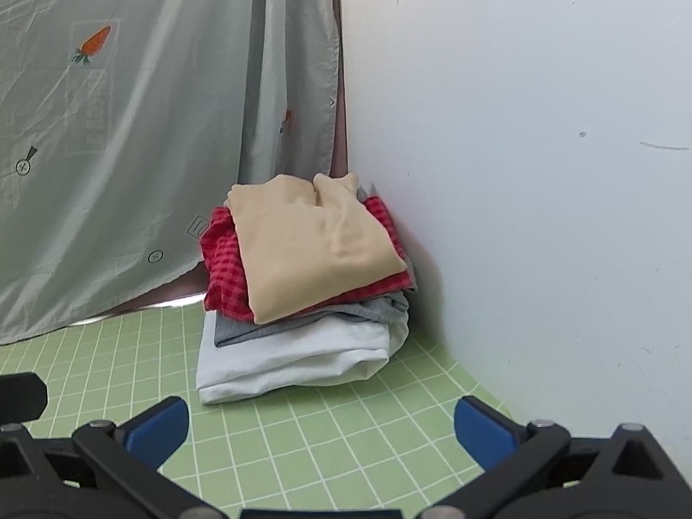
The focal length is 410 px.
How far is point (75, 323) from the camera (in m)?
0.648
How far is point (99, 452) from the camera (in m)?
0.070
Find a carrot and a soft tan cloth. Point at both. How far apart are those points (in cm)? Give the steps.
Carrot: at (92, 46), depth ≈ 46.6 cm
Soft tan cloth: at (311, 244), depth ≈ 43.3 cm
Difference in the image plane ≈ 46.7 cm
Depth difference = 46.6 − 43.3 = 3.3 cm
Total distance = √(difference in the image plane² + depth difference²) = √(46.7² + 3.3²) = 46.8 cm
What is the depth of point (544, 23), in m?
0.219
